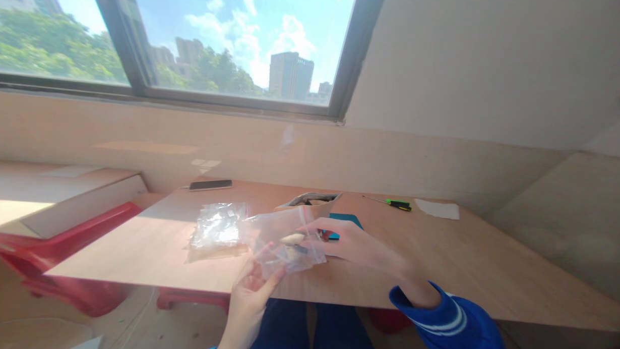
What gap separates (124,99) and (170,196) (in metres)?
0.508

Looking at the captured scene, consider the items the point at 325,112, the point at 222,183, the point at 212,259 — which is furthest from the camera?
the point at 222,183

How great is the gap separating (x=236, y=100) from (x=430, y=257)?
87.2 cm

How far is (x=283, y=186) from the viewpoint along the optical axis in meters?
0.736

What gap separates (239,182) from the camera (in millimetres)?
704

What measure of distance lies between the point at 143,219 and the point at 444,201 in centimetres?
114.5

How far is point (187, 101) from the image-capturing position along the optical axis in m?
0.547

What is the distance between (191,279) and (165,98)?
743mm

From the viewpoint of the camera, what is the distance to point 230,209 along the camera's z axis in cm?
47.0

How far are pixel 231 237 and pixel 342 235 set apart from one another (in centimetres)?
31.0

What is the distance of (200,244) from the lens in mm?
362

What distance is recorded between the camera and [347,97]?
0.568 meters

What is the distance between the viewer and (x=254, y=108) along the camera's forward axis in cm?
57.0

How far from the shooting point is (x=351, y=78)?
0.533 m

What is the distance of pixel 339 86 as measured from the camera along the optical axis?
0.550 m

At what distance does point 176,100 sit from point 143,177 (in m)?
0.510

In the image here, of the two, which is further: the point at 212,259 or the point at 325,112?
the point at 325,112

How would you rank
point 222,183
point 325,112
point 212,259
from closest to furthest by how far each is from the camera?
1. point 212,259
2. point 325,112
3. point 222,183

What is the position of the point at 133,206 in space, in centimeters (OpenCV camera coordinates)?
(-79.0, 19.1, 64.8)

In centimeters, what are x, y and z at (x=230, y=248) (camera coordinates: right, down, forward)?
(-19.4, 24.0, 37.4)

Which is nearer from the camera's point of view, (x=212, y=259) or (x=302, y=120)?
(x=212, y=259)

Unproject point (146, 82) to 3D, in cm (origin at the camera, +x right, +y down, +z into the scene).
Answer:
(-57.2, -42.7, 51.9)
